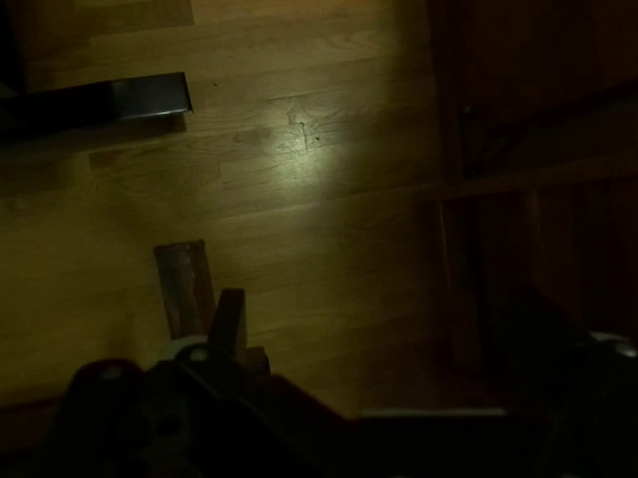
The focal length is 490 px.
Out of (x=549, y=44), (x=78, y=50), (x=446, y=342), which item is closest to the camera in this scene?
(x=549, y=44)

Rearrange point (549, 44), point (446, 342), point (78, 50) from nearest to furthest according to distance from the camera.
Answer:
point (549, 44) < point (78, 50) < point (446, 342)

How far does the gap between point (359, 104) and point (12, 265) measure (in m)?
0.794

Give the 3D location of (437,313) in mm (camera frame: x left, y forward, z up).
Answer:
(-265, 1112, -168)

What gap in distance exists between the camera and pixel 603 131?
0.696m

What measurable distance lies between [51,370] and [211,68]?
71.2 cm

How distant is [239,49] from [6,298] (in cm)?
70.1

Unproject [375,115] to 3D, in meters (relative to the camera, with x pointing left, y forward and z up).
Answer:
(-0.120, 1.069, 0.267)

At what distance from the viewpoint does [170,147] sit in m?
0.998

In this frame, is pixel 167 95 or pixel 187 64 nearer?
pixel 167 95

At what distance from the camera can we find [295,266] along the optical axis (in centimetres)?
105.6

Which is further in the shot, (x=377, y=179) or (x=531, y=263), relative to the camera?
(x=377, y=179)

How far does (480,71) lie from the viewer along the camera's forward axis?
934mm

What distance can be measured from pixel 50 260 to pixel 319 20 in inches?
29.62

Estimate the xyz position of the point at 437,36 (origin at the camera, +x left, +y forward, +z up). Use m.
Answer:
(-0.249, 1.053, 0.430)

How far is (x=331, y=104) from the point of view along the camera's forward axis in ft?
3.450

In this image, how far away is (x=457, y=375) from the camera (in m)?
1.020

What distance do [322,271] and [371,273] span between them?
10.9cm

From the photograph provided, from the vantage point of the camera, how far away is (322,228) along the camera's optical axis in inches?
41.81

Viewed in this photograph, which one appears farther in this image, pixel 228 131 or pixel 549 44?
pixel 228 131

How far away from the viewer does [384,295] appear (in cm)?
109.1

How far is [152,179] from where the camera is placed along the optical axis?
0.996 meters

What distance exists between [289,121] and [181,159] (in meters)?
0.241
